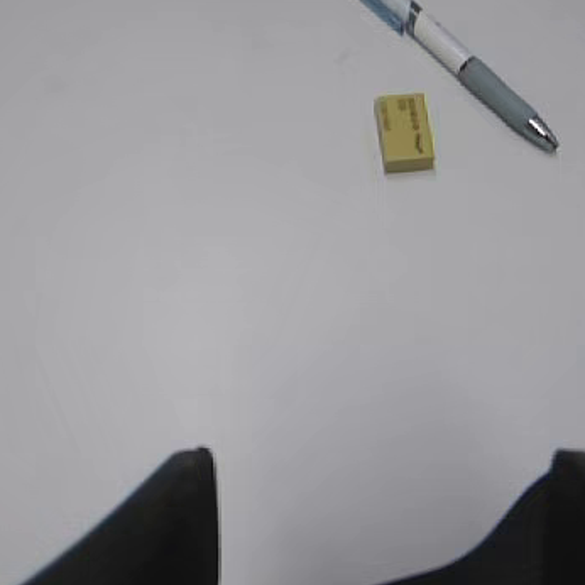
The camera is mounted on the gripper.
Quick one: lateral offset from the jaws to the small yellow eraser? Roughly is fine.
The off-center distance of the small yellow eraser from the gripper centerline is 15 millimetres to the right.
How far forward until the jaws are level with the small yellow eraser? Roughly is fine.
Looking down the gripper's axis, the fingertips are behind the small yellow eraser by 248 millimetres.
